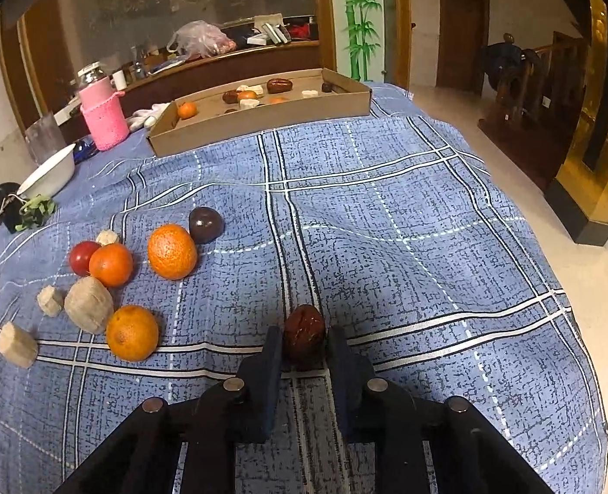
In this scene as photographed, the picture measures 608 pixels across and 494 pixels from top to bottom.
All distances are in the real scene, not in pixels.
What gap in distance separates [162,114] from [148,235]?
266 millimetres

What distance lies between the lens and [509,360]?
86 millimetres

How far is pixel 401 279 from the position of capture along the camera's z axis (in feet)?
0.42

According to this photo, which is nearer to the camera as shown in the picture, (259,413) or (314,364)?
(259,413)

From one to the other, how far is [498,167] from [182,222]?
7.546 feet

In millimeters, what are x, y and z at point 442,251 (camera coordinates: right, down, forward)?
(88, 2, 155)

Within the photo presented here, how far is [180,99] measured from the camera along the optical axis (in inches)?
16.21

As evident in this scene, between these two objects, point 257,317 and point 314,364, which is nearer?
point 314,364

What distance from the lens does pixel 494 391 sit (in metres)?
0.08

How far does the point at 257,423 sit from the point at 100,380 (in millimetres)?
127

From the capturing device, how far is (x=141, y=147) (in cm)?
35.3

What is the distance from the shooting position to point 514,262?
5.28 inches

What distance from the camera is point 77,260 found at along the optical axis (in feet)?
0.52

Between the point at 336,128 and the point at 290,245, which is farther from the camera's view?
the point at 336,128

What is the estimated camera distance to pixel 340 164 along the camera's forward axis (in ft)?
0.77

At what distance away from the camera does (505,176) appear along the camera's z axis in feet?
5.16

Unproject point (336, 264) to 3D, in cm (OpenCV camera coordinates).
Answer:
(1.7, 0.9, 14.1)

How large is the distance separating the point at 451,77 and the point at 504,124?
1.81 meters

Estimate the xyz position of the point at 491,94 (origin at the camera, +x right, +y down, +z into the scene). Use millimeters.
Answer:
(3029, -2545, 3010)

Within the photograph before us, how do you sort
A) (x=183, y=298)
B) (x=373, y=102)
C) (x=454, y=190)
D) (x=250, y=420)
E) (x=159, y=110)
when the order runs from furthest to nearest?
(x=159, y=110) > (x=373, y=102) > (x=454, y=190) > (x=183, y=298) > (x=250, y=420)

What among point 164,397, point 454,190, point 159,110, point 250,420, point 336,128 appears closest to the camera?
point 250,420

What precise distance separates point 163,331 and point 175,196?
5.34 inches

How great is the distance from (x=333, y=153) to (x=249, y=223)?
112 mm
